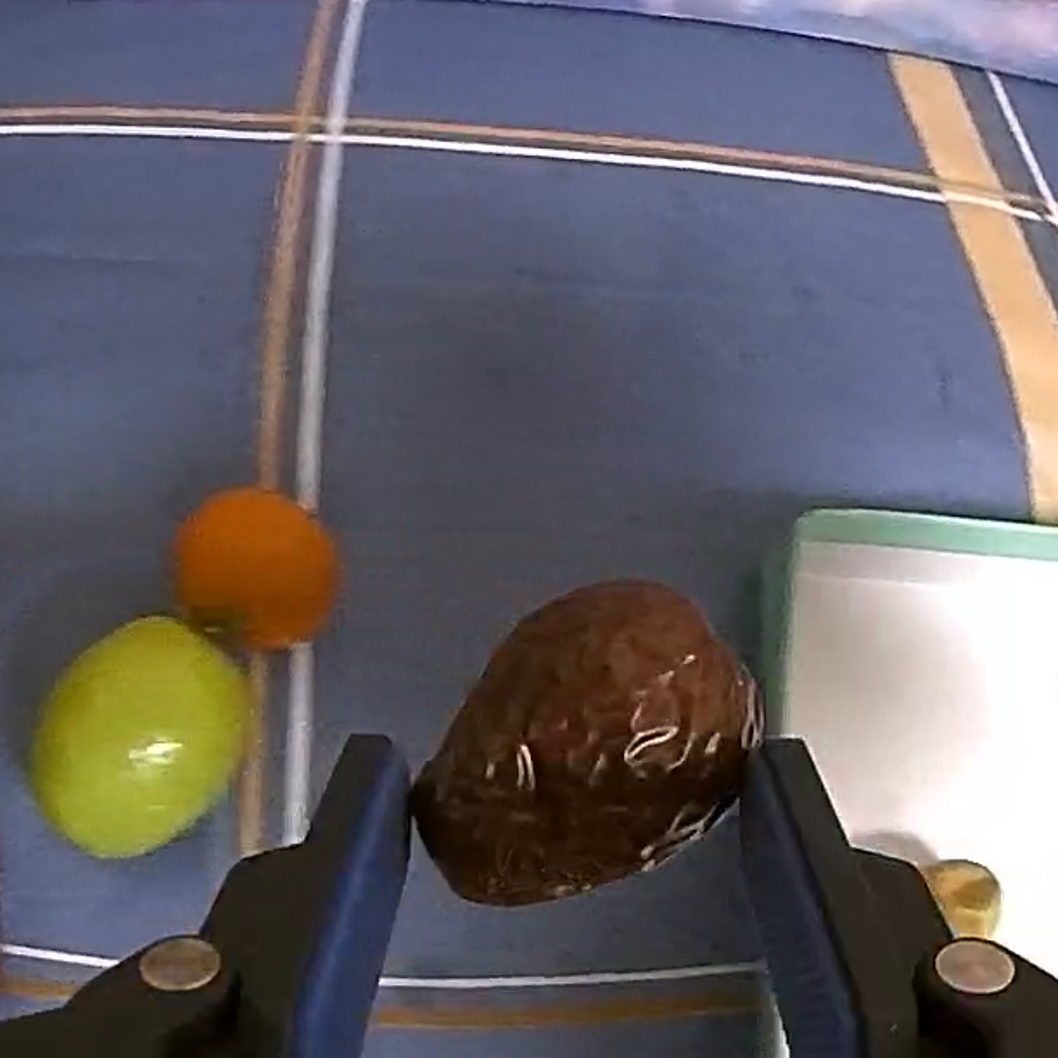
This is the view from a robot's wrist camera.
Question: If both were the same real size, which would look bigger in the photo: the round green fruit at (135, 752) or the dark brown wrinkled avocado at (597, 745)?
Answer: the dark brown wrinkled avocado

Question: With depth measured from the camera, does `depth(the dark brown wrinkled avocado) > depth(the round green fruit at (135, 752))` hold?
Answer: no

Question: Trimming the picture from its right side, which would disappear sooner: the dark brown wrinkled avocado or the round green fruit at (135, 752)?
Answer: the dark brown wrinkled avocado

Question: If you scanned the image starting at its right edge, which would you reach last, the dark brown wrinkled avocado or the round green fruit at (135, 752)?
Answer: the round green fruit

